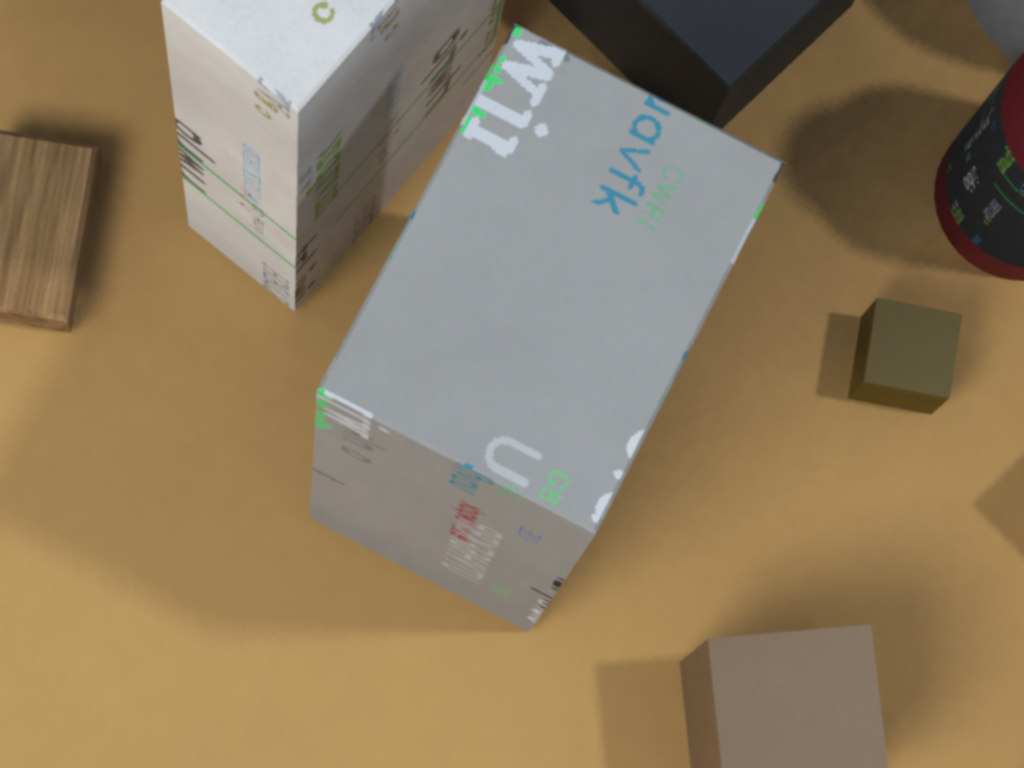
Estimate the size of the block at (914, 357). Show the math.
Physical size: about 2.7 cm
Edge pixels: (856, 346), (954, 365)
Apparent size = sqrt((954 - 856)^2 + (365 - 346)^2) = 100 px
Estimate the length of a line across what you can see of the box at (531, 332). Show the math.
Physical size: about 6.5 cm
Edge pixels: (388, 259), (663, 400)
Apparent size = sqrt((663 - 388)^2 + (400 - 259)^2) = 309 px
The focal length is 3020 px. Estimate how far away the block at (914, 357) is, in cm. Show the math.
Distance = focal length * physical size / apparent size = 3020 * 2.7 / 100 = 81.5 cm
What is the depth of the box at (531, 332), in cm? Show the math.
Distance = focal length * physical size / apparent size = 3020 * 6.5 / 309 = 63.5 cm
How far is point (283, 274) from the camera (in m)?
0.777
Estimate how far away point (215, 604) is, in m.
0.792
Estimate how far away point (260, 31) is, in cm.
62.7
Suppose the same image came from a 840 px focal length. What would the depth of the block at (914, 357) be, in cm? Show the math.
Distance = focal length * physical size / apparent size = 840 * 2.7 / 100 = 22.7 cm
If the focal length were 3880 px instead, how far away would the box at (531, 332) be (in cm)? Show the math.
Distance = focal length * physical size / apparent size = 3880 * 6.5 / 309 = 81.6 cm
